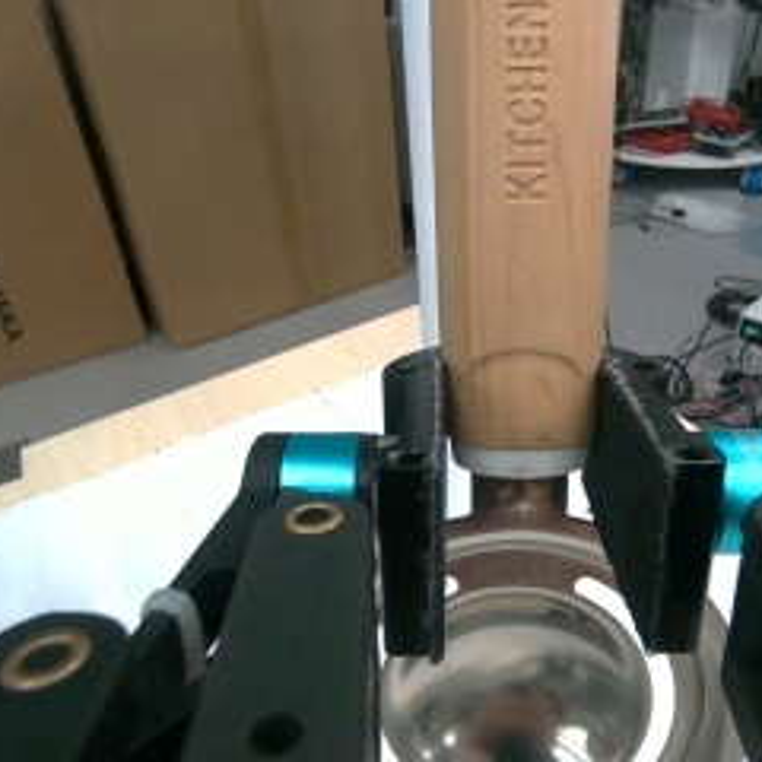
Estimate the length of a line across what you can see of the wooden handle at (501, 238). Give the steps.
True size ≈ 2.4 cm
Edges: (439, 238), (608, 238)
Size in the image = 608 - 439 = 169 px
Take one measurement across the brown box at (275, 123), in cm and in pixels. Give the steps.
True size ≈ 74.2 cm
Edges: (112, 177), (390, 86)
Size in the image = sqrt((390 - 112)^2 + (177 - 86)^2) = 293 px
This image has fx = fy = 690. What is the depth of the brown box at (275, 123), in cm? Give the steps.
Depth = focal length * true size / size in the image = 690 * 74.2 / 293 = 174.7 cm
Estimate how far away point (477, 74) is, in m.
0.089
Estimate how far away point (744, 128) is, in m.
2.614
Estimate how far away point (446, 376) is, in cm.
11.0
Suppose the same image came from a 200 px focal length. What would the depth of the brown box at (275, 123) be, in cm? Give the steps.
Depth = focal length * true size / size in the image = 200 * 74.2 / 293 = 50.6 cm
